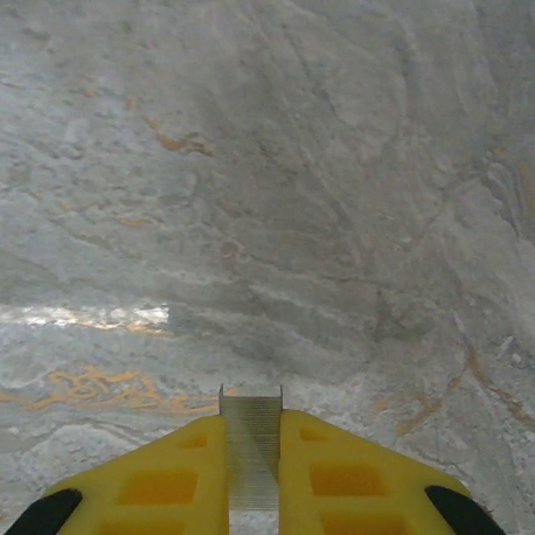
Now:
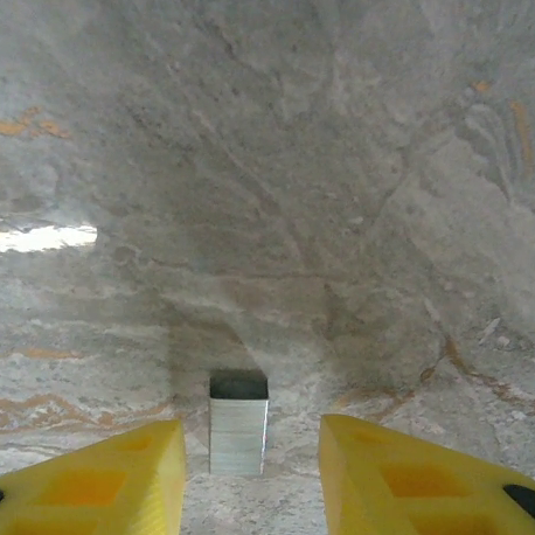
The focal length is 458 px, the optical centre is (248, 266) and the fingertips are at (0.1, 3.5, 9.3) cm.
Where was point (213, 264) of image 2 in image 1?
[295, 264]
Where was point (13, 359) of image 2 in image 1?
[117, 332]
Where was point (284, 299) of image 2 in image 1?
[345, 300]
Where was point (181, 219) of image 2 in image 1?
[278, 224]
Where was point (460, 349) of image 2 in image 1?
[481, 362]
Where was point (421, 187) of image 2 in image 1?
[454, 219]
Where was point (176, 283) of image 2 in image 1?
[264, 277]
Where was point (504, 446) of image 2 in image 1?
[518, 470]
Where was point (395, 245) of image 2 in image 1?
[433, 263]
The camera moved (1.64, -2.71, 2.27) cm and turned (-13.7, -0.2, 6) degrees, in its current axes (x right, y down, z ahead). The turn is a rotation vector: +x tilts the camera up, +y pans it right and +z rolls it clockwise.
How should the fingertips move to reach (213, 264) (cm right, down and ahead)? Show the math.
In image 1: (295, 264)
Lens distortion: small
With the camera's turn undone = (295, 264) rotated by (13.7, 0.2, -6) degrees = (292, 147)
Parallax in y = 147 - 264 = -117 px
Pixels from centre = 147 - 266 = -119 px
Depth = (focal length * move down - pixels from centre * move ahead) / parallax = (458 * (-2.71) - (-119) * 2.27) / (-117) = (-1241.18 - (-270.13)) / (-117) = -971.05 / (-117) = 8.3 cm
Right of the camera = (x - centre x) * depth / focal length = (213 - 248) * 8.3 / 458 = -0.6 cm
Down from the camera = (y - centre y) * depth / focal length = (264 - 266) * 8.3 / 458 = 0.0 cm
From the fingertips = (right, down, depth) - fingertips = (-0.6, 0.0, 8.3) - (0.1, 3.5, 9.3) = (-0.7, -3.5, -1.0) cm
Between the fingers? no
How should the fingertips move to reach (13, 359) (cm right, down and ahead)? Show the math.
In image 1: (117, 332)
Lens distortion: small
With the camera's turn undone = (117, 332) rotated by (13.7, 0.2, -6) degrees = (122, 235)
Parallax in y = 235 - 359 = -124 px
Pixels from centre = 235 - 266 = -31 px
Depth = (focal length * move down - pixels from centre * move ahead) / parallax = (458 * (-2.71) - (-31) * 2.27) / (-124) = (-1241.18 - (-70.37)) / (-124) = -1170.81 / (-124) = 9.4 cm
Right of the camera = (x - centre x) * depth / focal length = (13 - 248) * 9.4 / 458 = -4.8 cm
Down from the camera = (y - centre y) * depth / focal length = (359 - 266) * 9.4 / 458 = 1.9 cm
From the fingertips = (right, down, depth) - fingertips = (-4.8, 1.9, 9.4) - (0.1, 3.5, 9.3) = (-4.9, -1.6, 0.1) cm
Between the fingers? maybe
